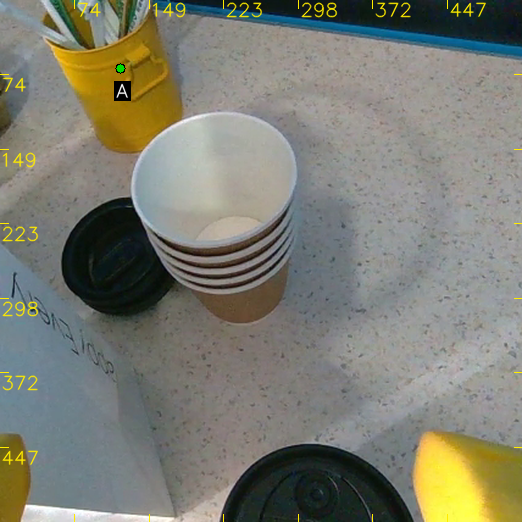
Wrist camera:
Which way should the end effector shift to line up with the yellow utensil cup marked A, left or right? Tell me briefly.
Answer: Left for the yellow utensil cup marked A.
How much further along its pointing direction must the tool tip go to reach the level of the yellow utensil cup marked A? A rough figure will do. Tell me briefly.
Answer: 34 cm in the pointing direction.
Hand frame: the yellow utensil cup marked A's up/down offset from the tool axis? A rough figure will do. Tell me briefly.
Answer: Roughly 6 cm up.
